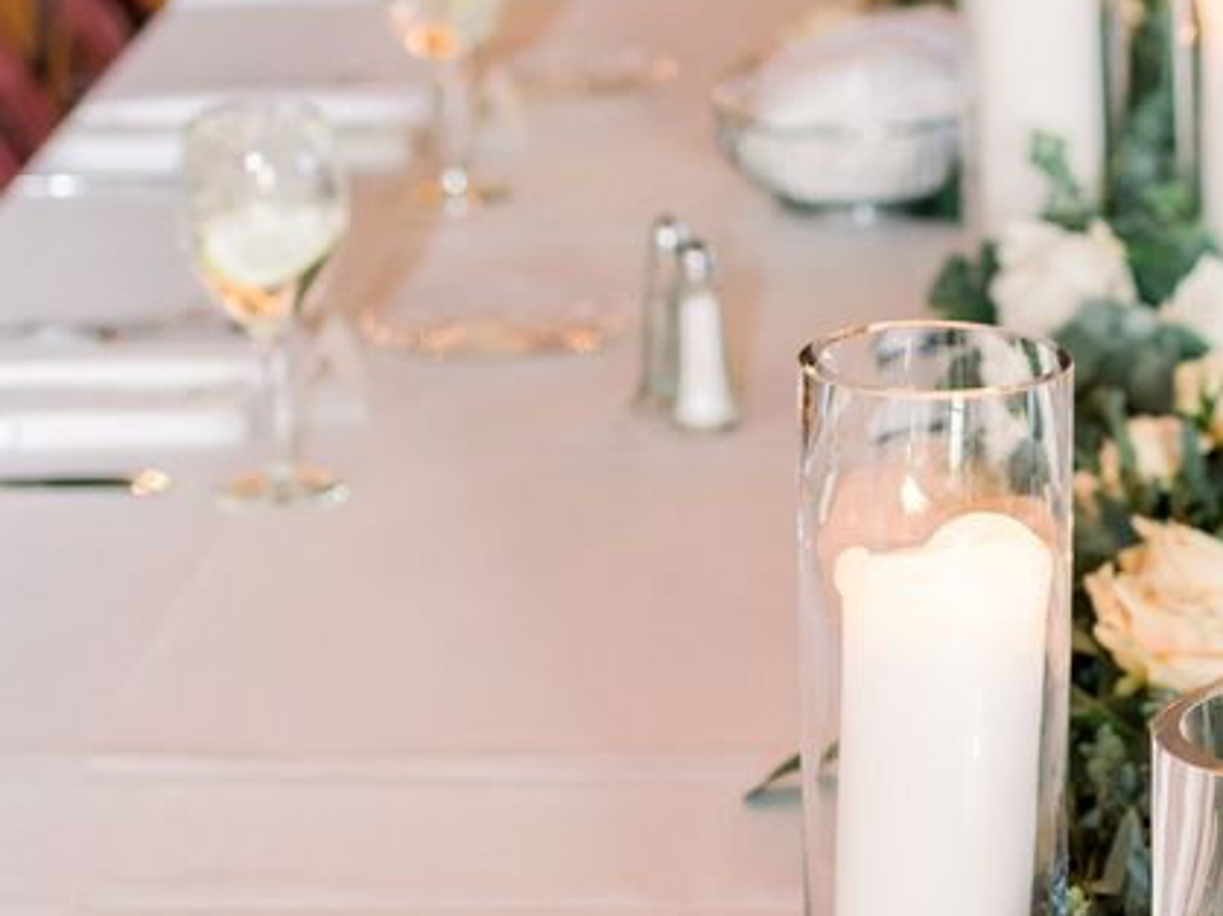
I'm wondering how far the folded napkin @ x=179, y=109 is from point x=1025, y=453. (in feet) ~5.2 feet
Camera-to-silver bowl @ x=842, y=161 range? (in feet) ~9.9 feet
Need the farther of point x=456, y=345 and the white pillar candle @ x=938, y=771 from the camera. point x=456, y=345
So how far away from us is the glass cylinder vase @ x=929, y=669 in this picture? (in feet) ~6.0 feet
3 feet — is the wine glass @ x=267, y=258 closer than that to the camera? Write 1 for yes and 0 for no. 0
